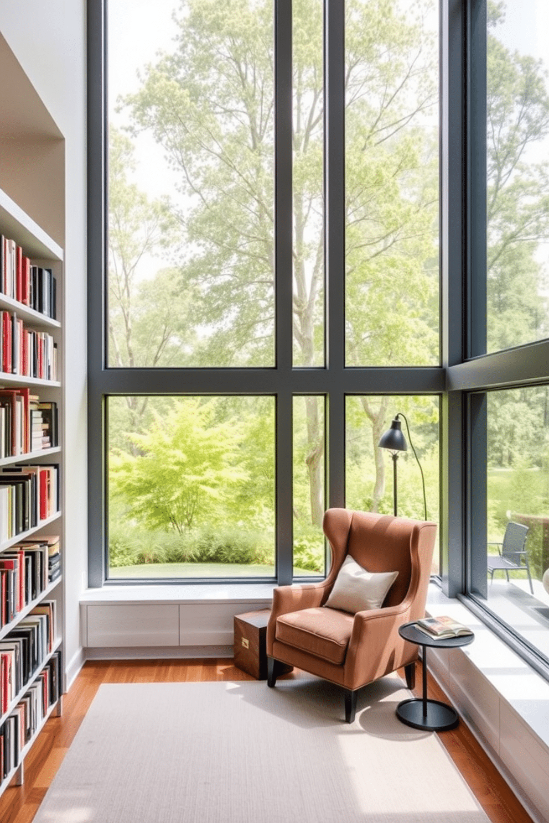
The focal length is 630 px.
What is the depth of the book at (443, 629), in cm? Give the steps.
Edge pixels: (416, 622), (472, 634)
Real size ≈ 30.5 cm
Apparent size = √((472 - 416)² + (634 - 622)²) = 57 px
Depth = focal length × real size / apparent size = 630 × 30.5 / 57 = 337.1 cm
